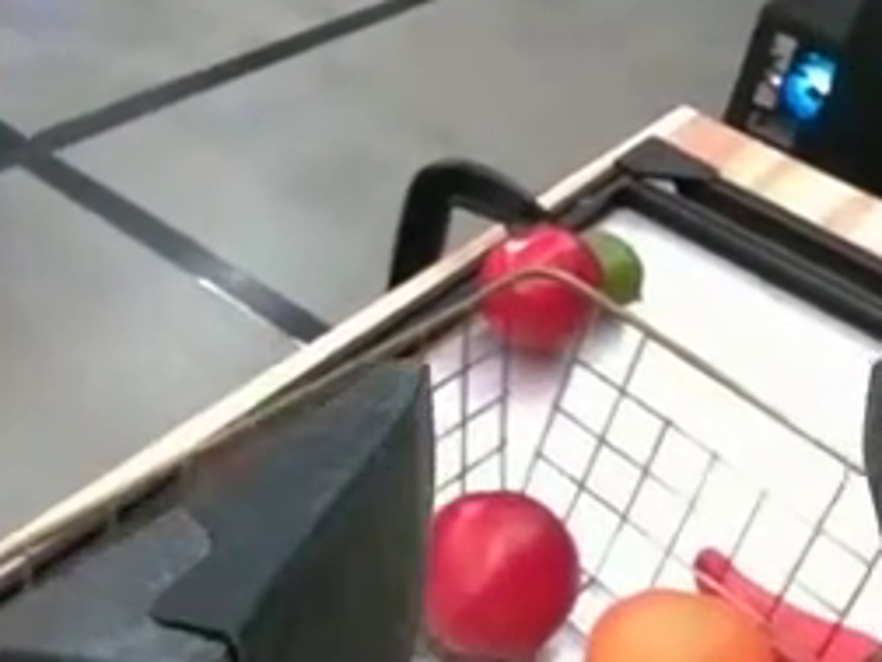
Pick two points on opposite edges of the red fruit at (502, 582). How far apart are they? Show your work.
Real span ≈ 6.5 cm
Edges: (502, 492), (502, 656)
Apparent span = 656 - 492 = 164 px
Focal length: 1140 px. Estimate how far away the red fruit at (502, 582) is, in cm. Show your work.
Distance from the camera = focal length * real span / apparent span = 1140 * 6.5 / 164 = 45.2 cm
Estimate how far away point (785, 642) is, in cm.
49.4
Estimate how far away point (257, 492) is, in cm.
7.7
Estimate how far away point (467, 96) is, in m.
2.796
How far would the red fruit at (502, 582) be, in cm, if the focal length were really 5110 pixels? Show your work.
Distance from the camera = focal length * real span / apparent span = 5110 * 6.5 / 164 = 202.5 cm
